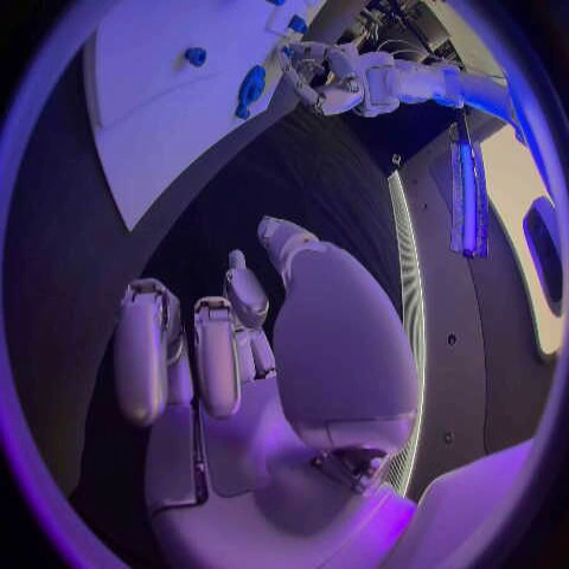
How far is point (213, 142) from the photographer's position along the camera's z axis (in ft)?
0.706

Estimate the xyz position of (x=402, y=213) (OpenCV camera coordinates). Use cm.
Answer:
(191.7, -88.8, 198.8)

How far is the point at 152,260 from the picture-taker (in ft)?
0.726

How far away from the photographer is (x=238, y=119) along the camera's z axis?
0.760 ft

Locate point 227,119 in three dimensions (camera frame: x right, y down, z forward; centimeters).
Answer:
(-8.8, -21.8, 20.0)

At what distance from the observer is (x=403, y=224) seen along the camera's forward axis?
1940 mm

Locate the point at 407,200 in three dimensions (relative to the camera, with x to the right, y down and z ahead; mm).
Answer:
(2053, -1085, 1972)

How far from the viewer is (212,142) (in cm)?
21.1

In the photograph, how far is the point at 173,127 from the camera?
0.374 feet

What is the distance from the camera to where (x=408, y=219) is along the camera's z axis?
1.879 meters

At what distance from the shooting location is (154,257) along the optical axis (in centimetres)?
22.3

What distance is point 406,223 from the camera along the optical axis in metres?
1.905
